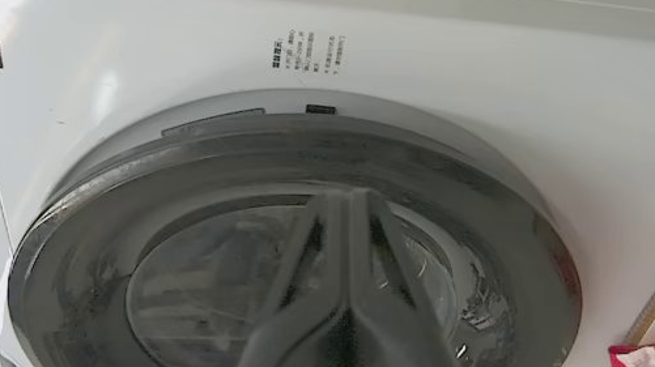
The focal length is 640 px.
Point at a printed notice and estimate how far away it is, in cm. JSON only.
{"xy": [307, 52], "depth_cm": 44.5}
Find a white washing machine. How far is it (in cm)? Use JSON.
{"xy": [156, 26], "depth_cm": 43.4}
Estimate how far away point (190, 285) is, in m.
0.569
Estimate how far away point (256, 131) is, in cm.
42.3
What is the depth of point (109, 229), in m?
0.481
